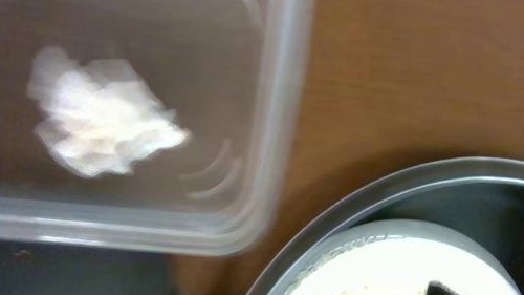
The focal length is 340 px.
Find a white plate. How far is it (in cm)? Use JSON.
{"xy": [411, 259], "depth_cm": 21.1}
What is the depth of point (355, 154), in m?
0.227
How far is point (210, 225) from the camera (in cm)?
21.2
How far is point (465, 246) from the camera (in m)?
0.222
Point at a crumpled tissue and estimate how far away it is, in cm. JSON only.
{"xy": [102, 113], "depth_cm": 20.1}
